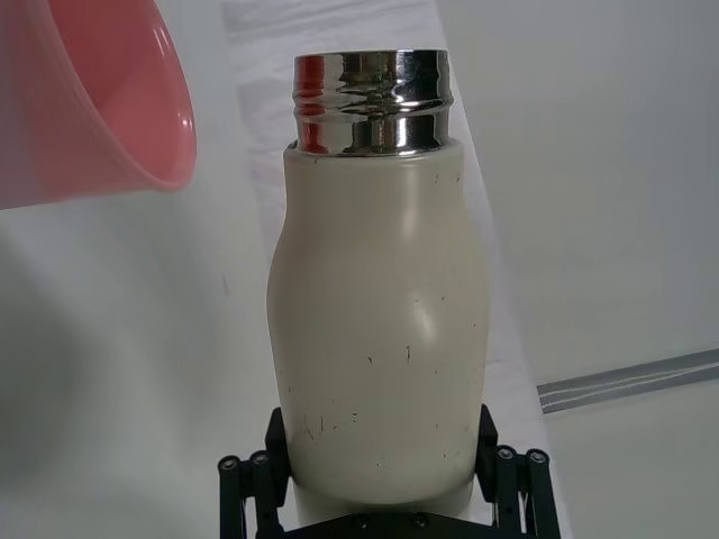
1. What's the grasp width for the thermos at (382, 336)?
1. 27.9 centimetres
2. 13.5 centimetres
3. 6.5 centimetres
3
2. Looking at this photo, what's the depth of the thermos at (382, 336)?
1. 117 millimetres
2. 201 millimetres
1
